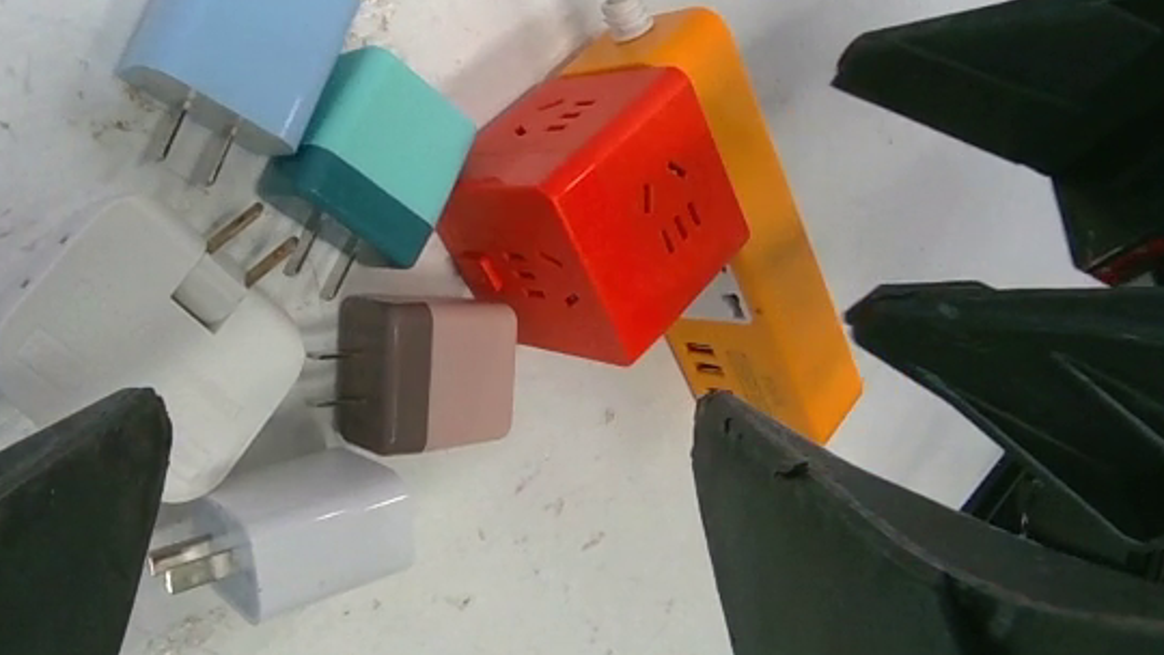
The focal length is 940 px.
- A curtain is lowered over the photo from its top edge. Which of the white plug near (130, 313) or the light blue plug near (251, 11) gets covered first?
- The light blue plug.
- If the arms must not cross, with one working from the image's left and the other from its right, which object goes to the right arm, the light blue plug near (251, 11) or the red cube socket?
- The red cube socket.
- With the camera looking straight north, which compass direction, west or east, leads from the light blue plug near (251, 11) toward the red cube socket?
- East.
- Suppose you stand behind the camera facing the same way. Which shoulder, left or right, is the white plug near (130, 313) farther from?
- Right.
